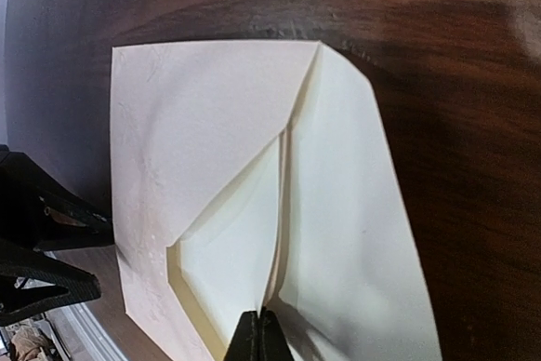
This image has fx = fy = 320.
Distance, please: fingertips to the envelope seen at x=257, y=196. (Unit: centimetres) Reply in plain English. Something like 4.3 cm.
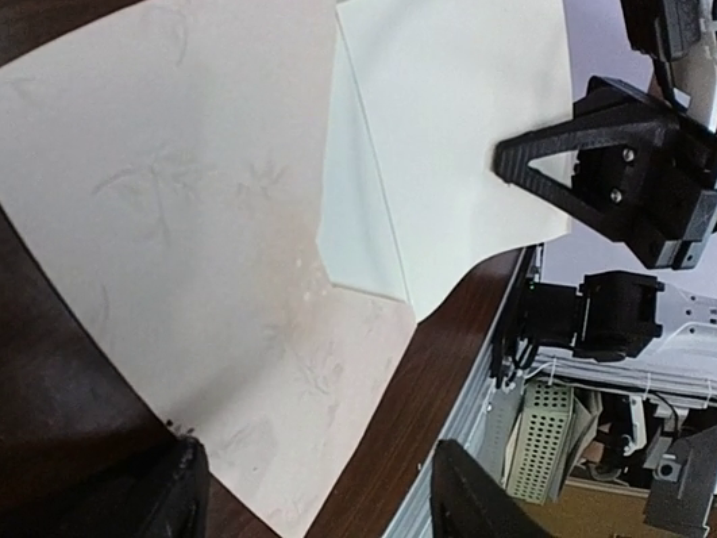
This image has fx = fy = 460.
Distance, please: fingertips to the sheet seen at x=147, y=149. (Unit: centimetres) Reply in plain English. Something like 7.6 cm.
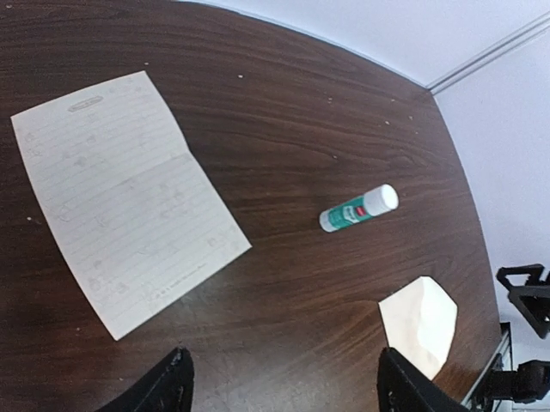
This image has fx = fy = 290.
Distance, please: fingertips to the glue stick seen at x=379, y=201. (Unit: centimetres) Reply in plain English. Something like 18.7 cm.
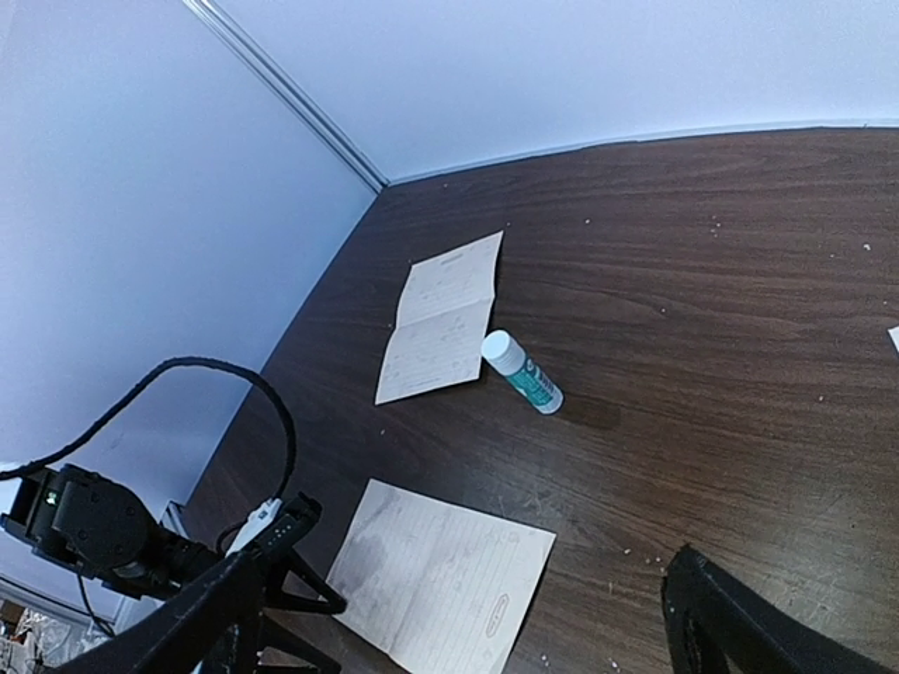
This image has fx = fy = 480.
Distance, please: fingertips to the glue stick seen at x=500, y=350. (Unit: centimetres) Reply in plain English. Something like 23.7 cm.
